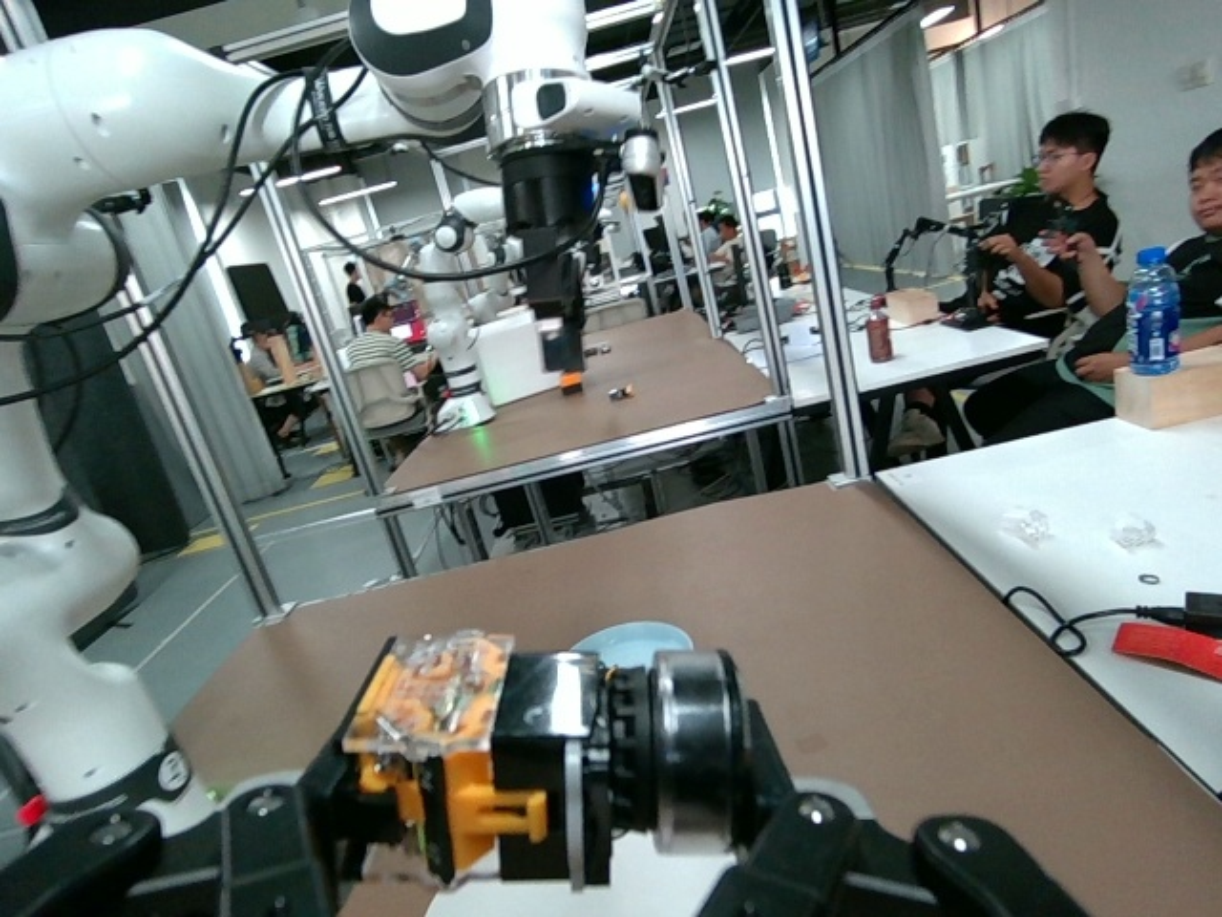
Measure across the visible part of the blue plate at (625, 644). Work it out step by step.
Physical span ≈ 16.3 cm
Edge pixels: (579, 643), (692, 643)
Span in the image = 692 − 579 = 113 px
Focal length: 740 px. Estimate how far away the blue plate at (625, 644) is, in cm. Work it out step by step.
Depth = focal length × physical span ÷ span in the image = 740 × 16.3 ÷ 113 = 106.7 cm
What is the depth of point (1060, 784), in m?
0.644
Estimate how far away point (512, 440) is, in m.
2.323
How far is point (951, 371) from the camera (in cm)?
204.4
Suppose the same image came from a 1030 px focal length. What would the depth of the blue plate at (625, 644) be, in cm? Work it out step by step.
Depth = focal length × physical span ÷ span in the image = 1030 × 16.3 ÷ 113 = 148.6 cm
